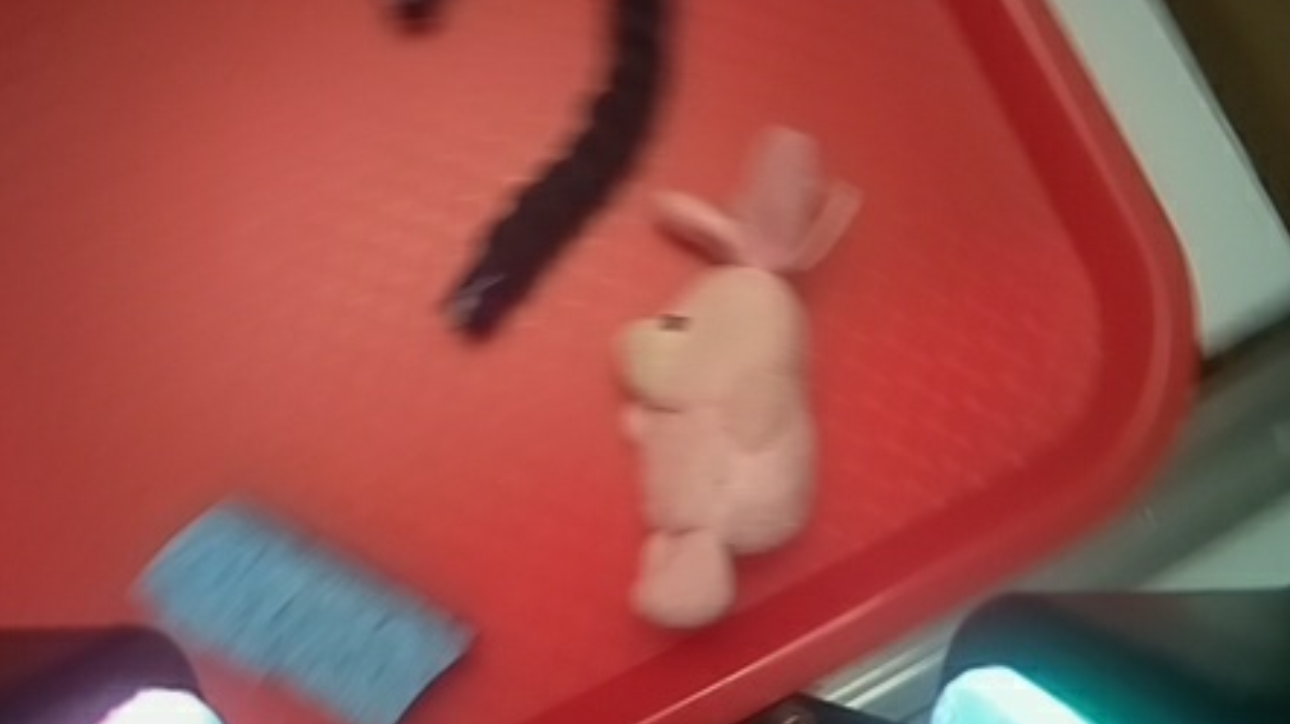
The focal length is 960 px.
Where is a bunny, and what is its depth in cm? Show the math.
Location: (716, 373)
Opposite edges: (620, 361), (807, 390)
Apparent size = √((807 - 620)² + (390 - 361)²) = 189 px
True size ≈ 4.2 cm
Distance from the camera = focal length · true size / apparent size = 960 · 4.2 / 189 = 21.3 cm
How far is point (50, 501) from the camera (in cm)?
23.1
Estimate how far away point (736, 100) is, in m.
0.25
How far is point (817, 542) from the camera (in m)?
0.23
